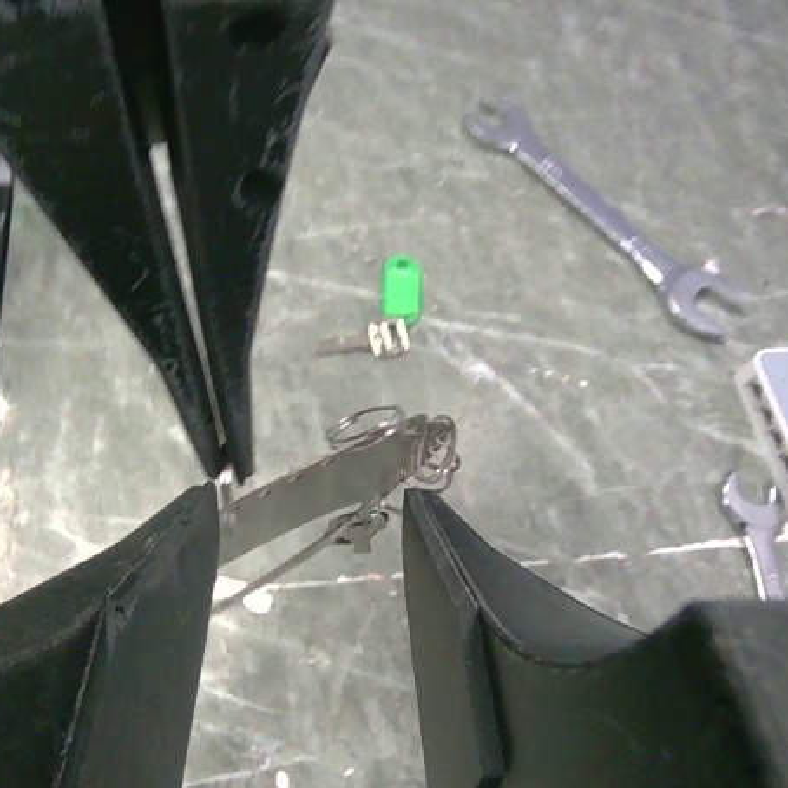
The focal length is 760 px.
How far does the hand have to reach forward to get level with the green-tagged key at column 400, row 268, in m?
0.276 metres
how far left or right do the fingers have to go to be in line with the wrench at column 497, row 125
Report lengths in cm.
11.2 centimetres to the right
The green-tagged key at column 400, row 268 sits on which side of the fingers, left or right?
Right
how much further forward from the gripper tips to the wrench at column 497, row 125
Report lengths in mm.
401 millimetres
